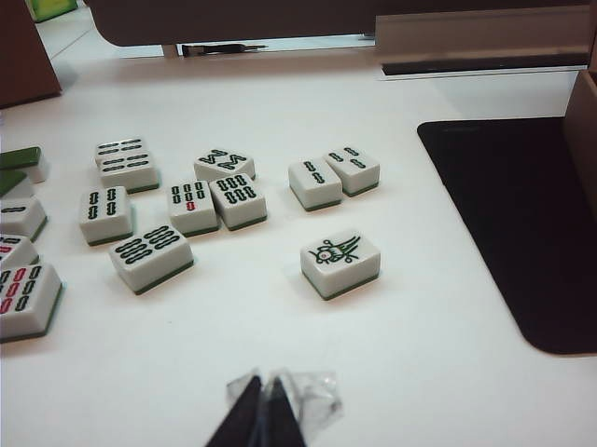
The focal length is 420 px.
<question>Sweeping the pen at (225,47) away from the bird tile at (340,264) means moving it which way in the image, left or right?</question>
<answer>Left.</answer>
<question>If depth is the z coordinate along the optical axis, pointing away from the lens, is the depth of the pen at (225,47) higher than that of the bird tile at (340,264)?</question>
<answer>Yes.</answer>
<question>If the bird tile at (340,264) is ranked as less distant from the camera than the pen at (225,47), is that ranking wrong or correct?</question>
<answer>Correct.</answer>
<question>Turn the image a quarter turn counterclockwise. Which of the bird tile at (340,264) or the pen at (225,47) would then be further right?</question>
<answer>The bird tile.</answer>
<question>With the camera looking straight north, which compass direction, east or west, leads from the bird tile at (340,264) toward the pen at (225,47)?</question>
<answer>West.</answer>
